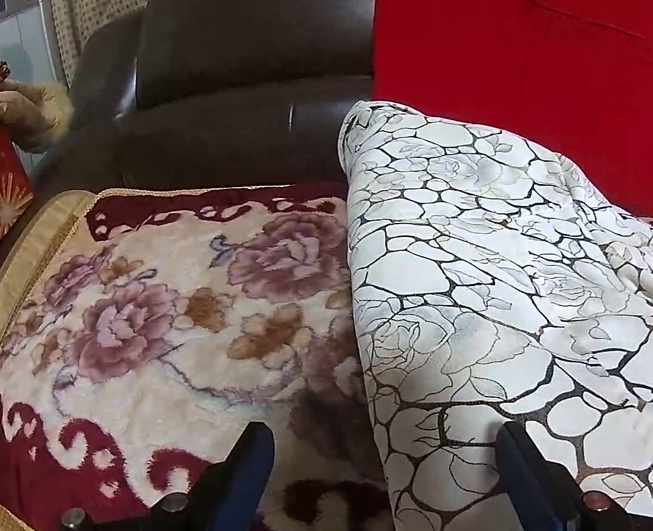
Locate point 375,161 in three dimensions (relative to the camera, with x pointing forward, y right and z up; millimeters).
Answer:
(282, 36, 82)

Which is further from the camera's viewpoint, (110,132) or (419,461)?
(110,132)

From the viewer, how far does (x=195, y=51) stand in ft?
1.790

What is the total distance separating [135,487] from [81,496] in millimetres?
61

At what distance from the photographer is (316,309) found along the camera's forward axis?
0.319 metres

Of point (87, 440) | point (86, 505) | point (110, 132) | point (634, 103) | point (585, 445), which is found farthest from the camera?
point (110, 132)

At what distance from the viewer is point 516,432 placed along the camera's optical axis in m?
0.091

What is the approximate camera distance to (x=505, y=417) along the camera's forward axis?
10.9 cm

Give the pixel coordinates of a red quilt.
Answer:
(566, 64)

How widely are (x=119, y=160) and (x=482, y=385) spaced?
2.191 feet

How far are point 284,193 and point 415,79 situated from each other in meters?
0.240

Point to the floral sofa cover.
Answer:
(159, 301)

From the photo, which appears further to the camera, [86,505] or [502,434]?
[86,505]

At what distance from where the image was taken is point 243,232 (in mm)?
432

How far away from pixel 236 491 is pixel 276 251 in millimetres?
322

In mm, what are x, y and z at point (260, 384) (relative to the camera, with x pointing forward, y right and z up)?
(266, -51, -87)

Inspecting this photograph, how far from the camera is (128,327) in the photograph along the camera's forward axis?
1.108ft

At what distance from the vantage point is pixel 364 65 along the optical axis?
499 millimetres

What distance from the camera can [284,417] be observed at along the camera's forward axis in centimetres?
24.3
